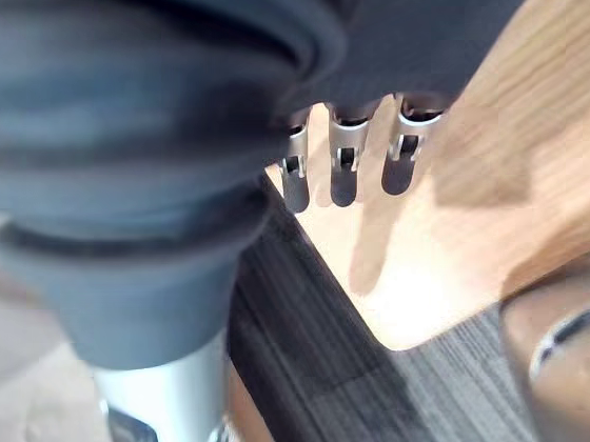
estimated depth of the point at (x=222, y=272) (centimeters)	7.9
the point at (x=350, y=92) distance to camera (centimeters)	8.6
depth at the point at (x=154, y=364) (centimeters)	8.7
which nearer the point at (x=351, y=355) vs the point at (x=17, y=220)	point at (x=17, y=220)
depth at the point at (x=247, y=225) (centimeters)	7.7
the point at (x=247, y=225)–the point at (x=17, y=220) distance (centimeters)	4.5
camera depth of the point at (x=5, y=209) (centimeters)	5.8
